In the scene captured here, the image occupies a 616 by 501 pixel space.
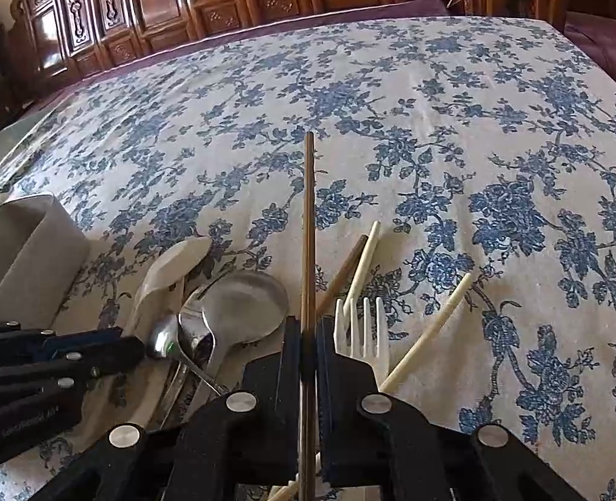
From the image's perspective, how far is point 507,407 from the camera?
13.5cm

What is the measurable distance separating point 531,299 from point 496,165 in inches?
4.34

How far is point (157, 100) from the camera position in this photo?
460mm

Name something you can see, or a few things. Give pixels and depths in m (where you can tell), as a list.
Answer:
- white fork (362, 350)
- desk (522, 144): 0.243 m
- brown chopstick (308, 217)

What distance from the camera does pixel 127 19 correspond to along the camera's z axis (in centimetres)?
116.6

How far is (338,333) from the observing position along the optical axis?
17.7cm

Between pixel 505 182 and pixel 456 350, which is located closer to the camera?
pixel 456 350

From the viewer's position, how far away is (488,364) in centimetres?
15.0

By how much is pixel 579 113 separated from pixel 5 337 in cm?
45.3

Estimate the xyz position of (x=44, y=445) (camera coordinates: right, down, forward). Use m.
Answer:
(-0.158, 0.119, 0.161)

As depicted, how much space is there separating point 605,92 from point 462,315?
0.326 m

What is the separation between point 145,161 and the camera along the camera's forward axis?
345 mm

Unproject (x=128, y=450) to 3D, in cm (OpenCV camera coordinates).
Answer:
(-3.7, 4.1, 6.3)

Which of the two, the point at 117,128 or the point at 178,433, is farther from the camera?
the point at 117,128

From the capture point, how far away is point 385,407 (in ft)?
0.260

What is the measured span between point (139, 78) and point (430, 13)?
75.6cm

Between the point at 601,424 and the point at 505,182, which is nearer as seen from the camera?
the point at 601,424

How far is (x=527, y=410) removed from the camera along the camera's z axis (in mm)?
131
